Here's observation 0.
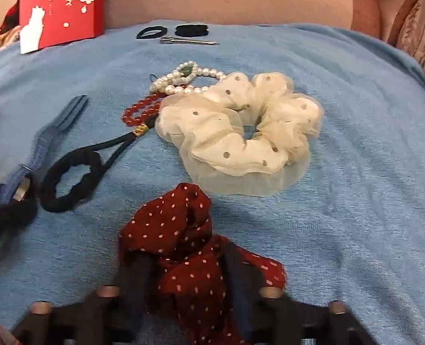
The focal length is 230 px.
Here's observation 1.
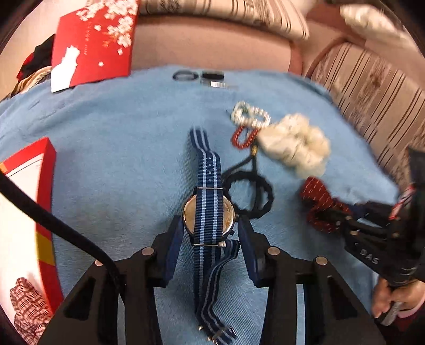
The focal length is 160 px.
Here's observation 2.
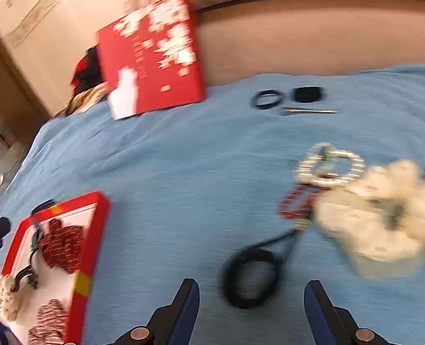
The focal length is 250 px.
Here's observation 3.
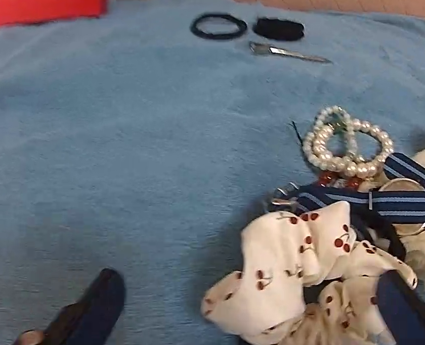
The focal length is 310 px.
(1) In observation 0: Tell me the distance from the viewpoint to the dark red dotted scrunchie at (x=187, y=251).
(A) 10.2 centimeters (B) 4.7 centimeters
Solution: (A) 10.2 centimeters
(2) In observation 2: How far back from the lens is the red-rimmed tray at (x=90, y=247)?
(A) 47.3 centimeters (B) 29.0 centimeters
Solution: (B) 29.0 centimeters
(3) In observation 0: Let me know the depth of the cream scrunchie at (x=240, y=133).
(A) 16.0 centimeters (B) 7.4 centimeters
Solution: (A) 16.0 centimeters
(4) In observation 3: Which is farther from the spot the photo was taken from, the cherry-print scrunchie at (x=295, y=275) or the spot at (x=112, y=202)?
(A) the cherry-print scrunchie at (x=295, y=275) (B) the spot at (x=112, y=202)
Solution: (B) the spot at (x=112, y=202)
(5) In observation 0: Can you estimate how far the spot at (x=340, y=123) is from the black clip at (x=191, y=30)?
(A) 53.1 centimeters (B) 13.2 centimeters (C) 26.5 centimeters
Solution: (C) 26.5 centimeters
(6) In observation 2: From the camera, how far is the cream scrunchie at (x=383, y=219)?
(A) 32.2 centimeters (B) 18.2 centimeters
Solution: (B) 18.2 centimeters
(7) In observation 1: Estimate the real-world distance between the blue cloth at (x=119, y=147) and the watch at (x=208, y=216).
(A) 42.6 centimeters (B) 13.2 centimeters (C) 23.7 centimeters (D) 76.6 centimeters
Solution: (B) 13.2 centimeters
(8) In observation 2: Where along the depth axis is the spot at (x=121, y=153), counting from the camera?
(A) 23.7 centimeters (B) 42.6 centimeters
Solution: (B) 42.6 centimeters
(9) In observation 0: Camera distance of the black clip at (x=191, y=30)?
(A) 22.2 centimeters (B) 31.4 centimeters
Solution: (B) 31.4 centimeters
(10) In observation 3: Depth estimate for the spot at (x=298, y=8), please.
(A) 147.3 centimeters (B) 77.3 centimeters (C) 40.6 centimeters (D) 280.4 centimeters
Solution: (C) 40.6 centimeters
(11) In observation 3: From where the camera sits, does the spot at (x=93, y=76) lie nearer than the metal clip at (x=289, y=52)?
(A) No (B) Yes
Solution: (B) Yes
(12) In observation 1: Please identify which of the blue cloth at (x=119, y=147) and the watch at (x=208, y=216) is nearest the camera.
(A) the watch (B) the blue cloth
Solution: (A) the watch
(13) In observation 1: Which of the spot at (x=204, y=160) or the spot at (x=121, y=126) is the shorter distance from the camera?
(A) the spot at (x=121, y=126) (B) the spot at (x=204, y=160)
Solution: (B) the spot at (x=204, y=160)
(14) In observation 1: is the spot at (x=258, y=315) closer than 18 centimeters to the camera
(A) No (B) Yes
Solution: (B) Yes
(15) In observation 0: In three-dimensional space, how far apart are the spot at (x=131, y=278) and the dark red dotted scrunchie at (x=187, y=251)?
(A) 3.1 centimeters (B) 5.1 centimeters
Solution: (A) 3.1 centimeters
